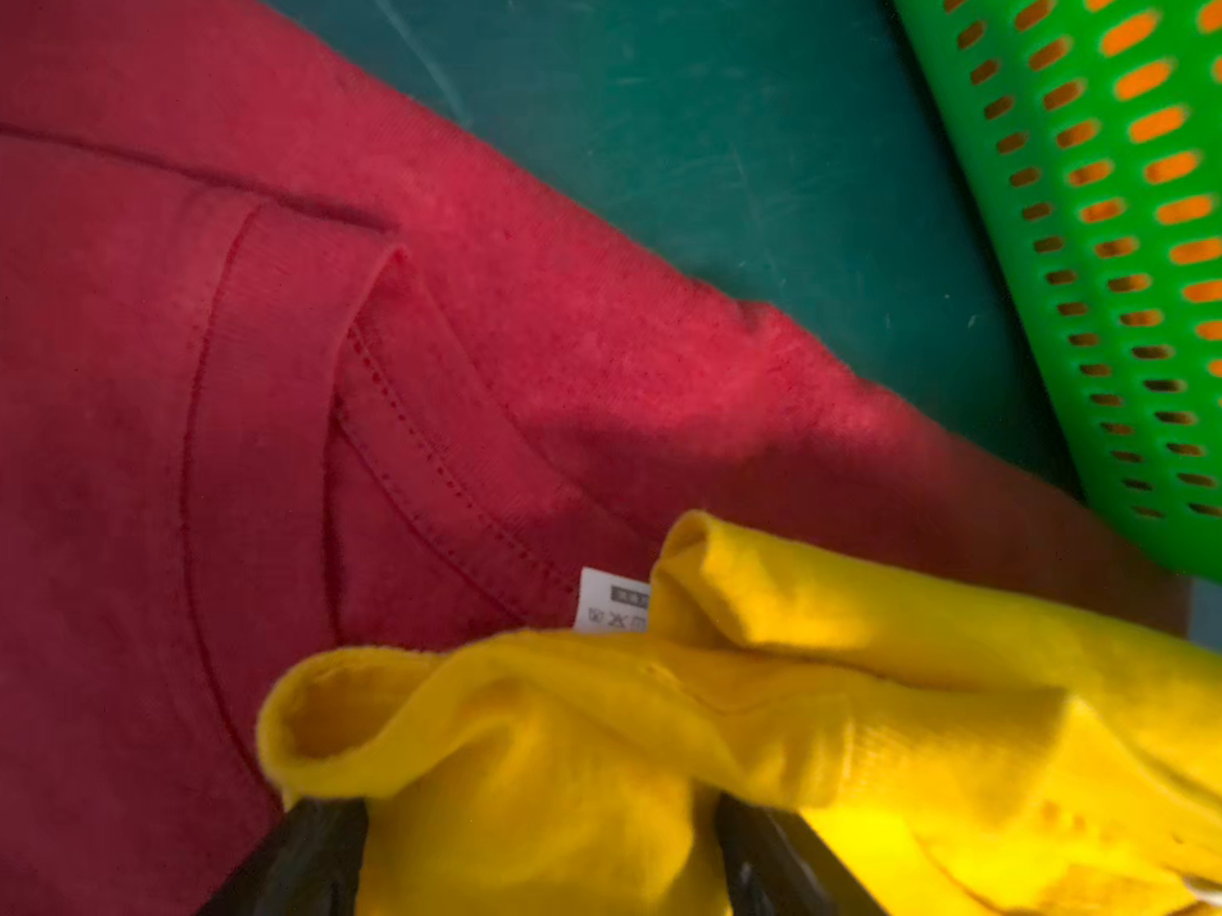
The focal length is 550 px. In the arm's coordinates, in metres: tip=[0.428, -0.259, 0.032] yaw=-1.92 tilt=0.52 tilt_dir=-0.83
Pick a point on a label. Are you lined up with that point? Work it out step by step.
Label: at (615, 600)
Spot straight below the gripper: (533, 721)
Gap right in the picture ~ 0.015 m
Gap up in the picture ~ 0.021 m
Picture right, in the arm's axes = (cos(yaw), sin(yaw)) = (cos(-1.92), sin(-1.92)) = (-0.342, -0.940)
Picture up, in the arm's axes = (-sin(yaw), cos(yaw)) = (0.940, -0.342)
Move = gap right * picture right + gap up * picture up = 0.015 * (-0.342, -0.940) + 0.021 * (0.940, -0.342) = (0.015, -0.021) m
New position = tip + move = (0.428, -0.259) + (0.015, -0.021) = (0.443, -0.280) m
Distance to move = sqrt(0.015**2 + (-0.021)**2) = 0.026 m
Lined up (within 0.02 m)? 0.026 >= 0.02, so no
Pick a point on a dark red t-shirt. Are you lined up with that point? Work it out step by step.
Dark red t-shirt: at (222, 385)
Spot straight below the gripper: (533, 721)
Gap right in the picture ~ -0.053 m
Gap up in the picture ~ 0.060 m
Picture right, in the arm's axes = (cos(yaw), sin(yaw)) = (cos(-1.92), sin(-1.92)) = (-0.342, -0.940)
Picture up, in the arm's axes = (-sin(yaw), cos(yaw)) = (0.940, -0.342)
Move = gap right * picture right + gap up * picture up = -0.053 * (-0.342, -0.940) + 0.060 * (0.940, -0.342) = (0.075, 0.029) m
New position = tip + move = (0.428, -0.259) + (0.075, 0.029) = (0.503, -0.230) m
Distance to move = sqrt(0.075**2 + 0.029**2) = 0.080 m
Lined up (within 0.02 m)? 0.080 >= 0.02, so no
